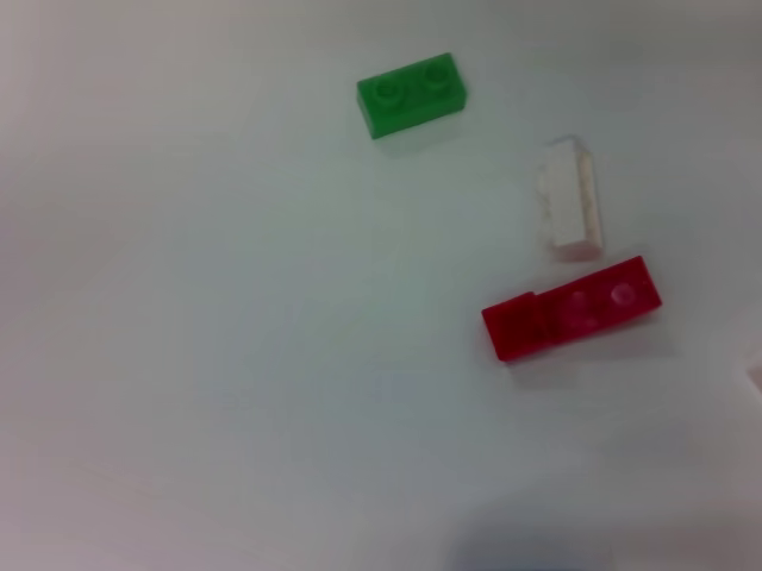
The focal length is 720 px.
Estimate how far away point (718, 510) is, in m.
0.20
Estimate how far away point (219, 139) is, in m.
0.23
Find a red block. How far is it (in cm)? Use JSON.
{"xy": [528, 324], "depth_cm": 20.4}
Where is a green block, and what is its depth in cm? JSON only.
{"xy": [403, 98], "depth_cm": 22.1}
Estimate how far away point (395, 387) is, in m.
0.21
